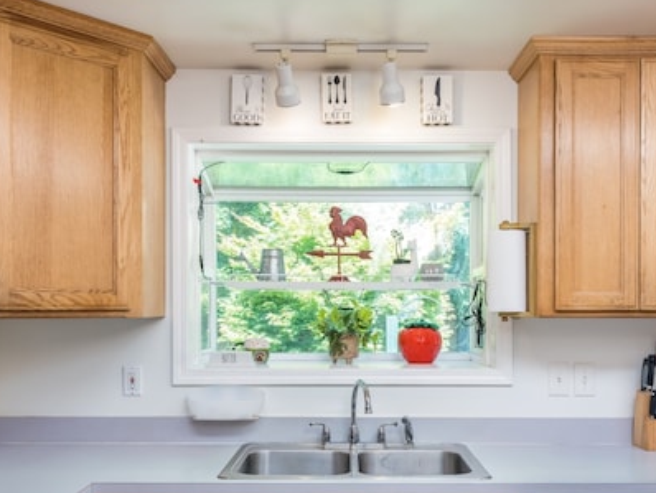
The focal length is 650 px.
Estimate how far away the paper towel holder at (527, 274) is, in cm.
223.8
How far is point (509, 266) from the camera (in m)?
2.24
